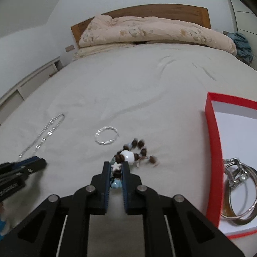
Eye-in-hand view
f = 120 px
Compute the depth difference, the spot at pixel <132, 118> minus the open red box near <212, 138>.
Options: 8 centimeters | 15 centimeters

8 centimeters

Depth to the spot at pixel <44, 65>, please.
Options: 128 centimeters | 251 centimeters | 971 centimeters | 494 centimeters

128 centimeters

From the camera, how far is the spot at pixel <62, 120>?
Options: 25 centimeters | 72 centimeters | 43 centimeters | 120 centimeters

25 centimeters

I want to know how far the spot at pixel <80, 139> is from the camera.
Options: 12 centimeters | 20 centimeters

20 centimeters

